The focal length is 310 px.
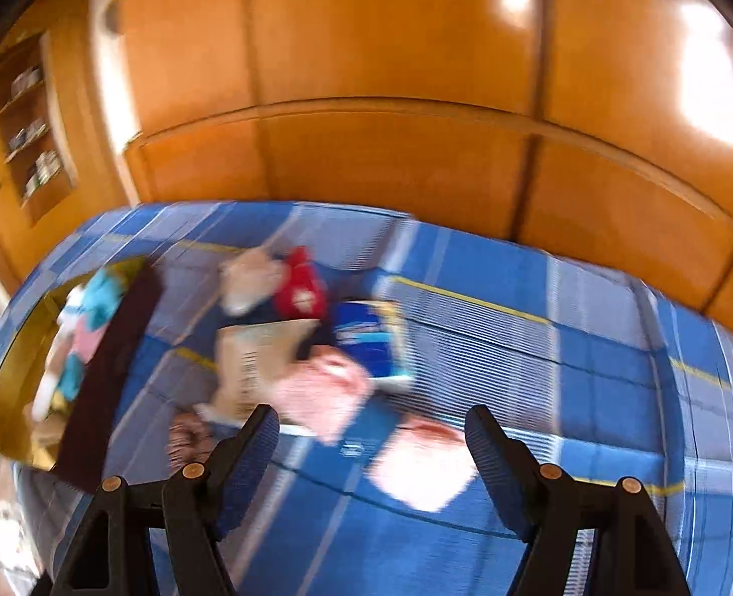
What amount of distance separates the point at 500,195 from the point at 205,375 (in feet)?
1.248

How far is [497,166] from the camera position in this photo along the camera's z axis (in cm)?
32.7

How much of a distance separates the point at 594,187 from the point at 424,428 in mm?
347

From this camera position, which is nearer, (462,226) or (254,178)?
(462,226)

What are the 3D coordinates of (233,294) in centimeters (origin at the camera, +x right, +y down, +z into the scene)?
(-11.5, -0.4, 25.1)

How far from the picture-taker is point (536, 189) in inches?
12.70

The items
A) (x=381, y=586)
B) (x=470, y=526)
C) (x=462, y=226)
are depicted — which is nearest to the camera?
(x=381, y=586)

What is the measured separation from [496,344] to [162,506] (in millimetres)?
251

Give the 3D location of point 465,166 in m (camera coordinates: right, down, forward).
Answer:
(0.121, -0.165, 0.345)

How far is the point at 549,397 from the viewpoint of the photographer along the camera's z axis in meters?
0.204

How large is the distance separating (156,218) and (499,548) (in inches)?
27.29

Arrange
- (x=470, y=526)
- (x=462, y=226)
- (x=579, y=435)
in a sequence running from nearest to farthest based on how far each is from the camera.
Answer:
1. (x=470, y=526)
2. (x=579, y=435)
3. (x=462, y=226)

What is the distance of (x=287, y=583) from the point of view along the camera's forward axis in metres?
0.115

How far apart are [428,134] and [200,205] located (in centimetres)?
40.7

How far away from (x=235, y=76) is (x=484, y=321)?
479mm

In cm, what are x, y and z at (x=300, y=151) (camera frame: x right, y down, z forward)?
(-9.6, -21.6, 41.1)

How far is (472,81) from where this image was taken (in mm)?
269

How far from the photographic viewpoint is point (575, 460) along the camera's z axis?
160 millimetres

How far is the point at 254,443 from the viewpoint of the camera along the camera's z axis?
8.5 cm

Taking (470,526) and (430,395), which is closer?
(470,526)

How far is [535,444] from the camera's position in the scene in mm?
171

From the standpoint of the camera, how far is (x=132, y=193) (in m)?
0.630

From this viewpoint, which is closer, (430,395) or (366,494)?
(366,494)
